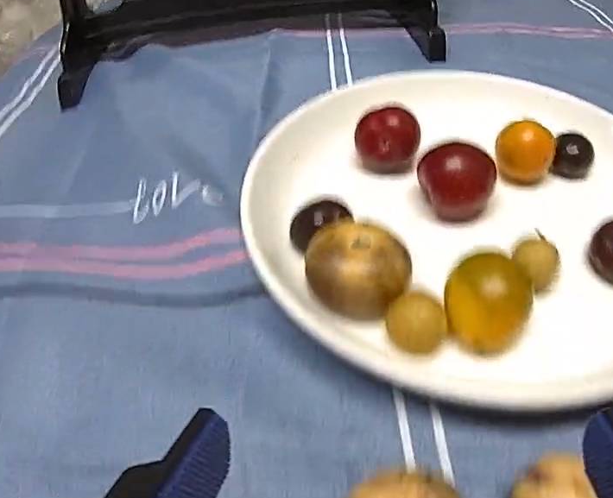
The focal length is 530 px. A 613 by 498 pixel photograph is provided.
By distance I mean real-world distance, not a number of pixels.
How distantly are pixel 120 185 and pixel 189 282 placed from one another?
0.342 feet

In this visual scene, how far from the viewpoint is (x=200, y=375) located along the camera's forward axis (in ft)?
0.73

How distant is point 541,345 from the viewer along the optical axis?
21.6 centimetres

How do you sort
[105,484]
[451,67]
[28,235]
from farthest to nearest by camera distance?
[451,67], [28,235], [105,484]

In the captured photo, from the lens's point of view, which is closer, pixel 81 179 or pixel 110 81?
pixel 81 179

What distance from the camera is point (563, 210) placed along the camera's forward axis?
0.28 m

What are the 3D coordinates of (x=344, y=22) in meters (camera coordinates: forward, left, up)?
(0.524, -0.033, 0.239)

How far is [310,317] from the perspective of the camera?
0.661 feet

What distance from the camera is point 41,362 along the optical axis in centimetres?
22.8

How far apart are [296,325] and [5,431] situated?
0.15 metres

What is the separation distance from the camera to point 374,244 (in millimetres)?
222

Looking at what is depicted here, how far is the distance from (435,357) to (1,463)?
0.20 metres

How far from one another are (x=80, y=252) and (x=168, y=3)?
0.29 metres

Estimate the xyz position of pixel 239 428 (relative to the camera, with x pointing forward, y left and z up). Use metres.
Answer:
(0.204, 0.028, -0.071)

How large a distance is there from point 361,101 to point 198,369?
19.7 centimetres

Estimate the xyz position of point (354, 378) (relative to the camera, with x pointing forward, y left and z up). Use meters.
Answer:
(0.217, -0.019, -0.054)

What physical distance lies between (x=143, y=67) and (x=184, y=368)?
33.2 cm

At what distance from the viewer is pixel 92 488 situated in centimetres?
18.5

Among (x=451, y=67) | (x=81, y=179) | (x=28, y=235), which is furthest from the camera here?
(x=451, y=67)

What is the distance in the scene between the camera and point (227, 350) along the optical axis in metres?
0.23

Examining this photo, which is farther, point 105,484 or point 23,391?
point 23,391

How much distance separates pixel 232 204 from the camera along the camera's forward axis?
290 mm

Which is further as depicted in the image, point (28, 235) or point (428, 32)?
point (428, 32)
